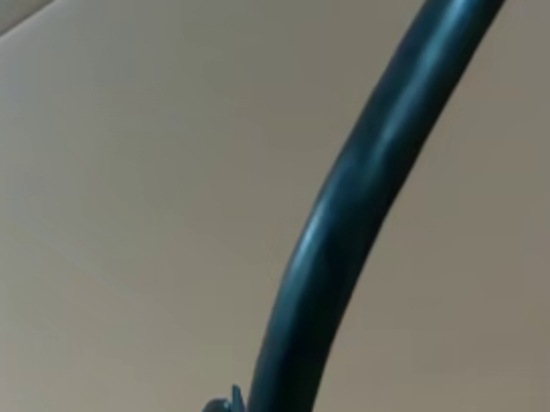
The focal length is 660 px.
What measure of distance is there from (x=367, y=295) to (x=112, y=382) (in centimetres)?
25.6

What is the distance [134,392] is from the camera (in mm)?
598

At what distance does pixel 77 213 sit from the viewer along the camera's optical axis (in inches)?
21.66

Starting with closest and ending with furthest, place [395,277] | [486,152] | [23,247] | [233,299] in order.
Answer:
[486,152] < [395,277] < [233,299] < [23,247]

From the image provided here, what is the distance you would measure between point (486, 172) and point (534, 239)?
0.192 feet

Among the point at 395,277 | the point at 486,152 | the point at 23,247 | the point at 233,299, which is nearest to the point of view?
the point at 486,152

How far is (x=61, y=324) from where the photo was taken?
23.32 inches

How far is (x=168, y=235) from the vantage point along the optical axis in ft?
1.756

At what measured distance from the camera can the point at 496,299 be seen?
48.3 cm

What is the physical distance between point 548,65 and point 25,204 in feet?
1.396

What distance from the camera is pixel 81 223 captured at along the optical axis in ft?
1.812

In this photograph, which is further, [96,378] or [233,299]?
[96,378]

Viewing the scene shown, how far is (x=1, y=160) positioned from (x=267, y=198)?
0.781ft

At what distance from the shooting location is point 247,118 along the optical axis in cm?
48.6

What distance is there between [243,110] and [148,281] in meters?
0.174

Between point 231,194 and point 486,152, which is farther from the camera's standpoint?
point 231,194

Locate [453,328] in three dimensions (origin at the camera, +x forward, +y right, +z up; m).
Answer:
(0.500, 0.134, -0.092)

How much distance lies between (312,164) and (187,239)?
4.86 inches

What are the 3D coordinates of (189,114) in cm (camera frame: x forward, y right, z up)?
(49.8, -6.6, 7.0)

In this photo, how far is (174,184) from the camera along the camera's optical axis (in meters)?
0.519

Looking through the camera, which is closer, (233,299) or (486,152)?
(486,152)

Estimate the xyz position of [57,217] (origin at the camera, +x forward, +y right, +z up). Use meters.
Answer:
(0.557, -0.186, -0.009)

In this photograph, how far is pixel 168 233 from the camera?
53.5 cm
